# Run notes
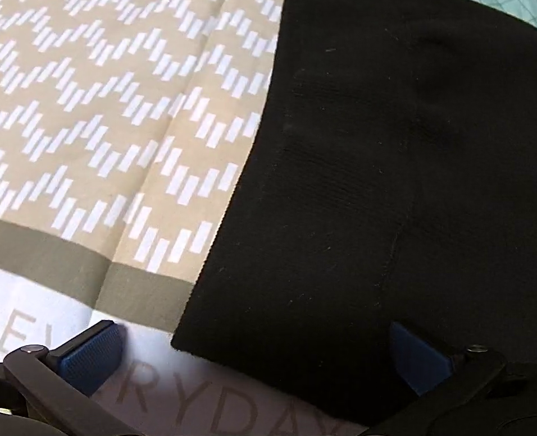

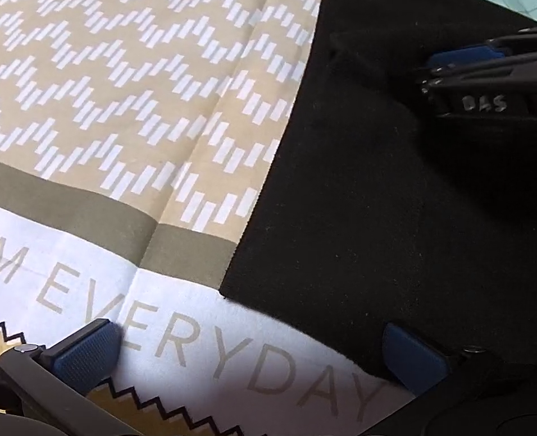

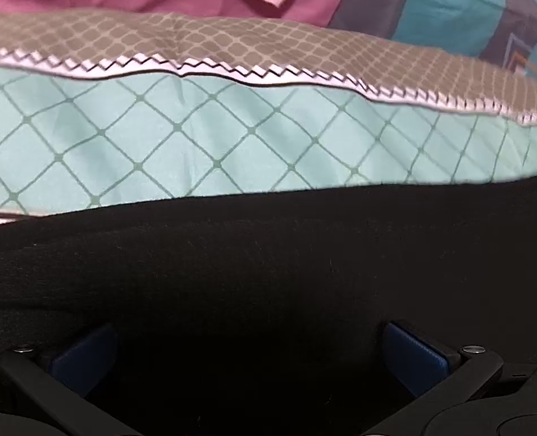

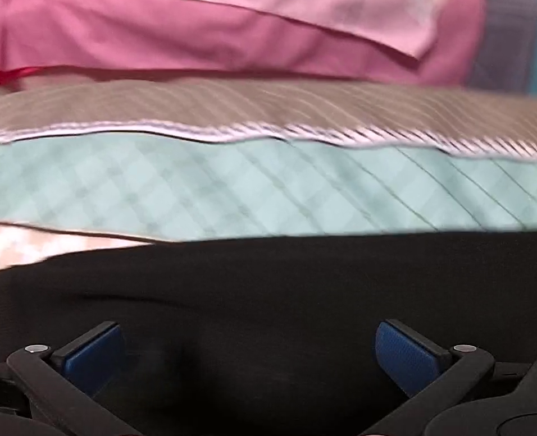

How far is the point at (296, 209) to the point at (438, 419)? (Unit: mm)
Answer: About 190 mm
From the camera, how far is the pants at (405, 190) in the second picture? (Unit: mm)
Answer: About 189 mm
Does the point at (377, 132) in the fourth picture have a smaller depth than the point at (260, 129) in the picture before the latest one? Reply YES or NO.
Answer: NO
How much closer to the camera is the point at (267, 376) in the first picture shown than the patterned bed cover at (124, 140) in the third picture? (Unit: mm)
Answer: 31 mm
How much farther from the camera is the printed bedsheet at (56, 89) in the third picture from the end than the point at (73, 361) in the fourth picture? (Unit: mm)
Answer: 109 mm
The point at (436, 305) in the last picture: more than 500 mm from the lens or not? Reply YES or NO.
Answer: NO
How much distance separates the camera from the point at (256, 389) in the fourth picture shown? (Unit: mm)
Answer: About 176 mm
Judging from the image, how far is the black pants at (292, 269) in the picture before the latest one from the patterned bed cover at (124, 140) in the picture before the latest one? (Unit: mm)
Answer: About 95 mm
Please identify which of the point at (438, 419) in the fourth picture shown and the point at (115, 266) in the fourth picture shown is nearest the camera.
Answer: The point at (438, 419) in the fourth picture shown
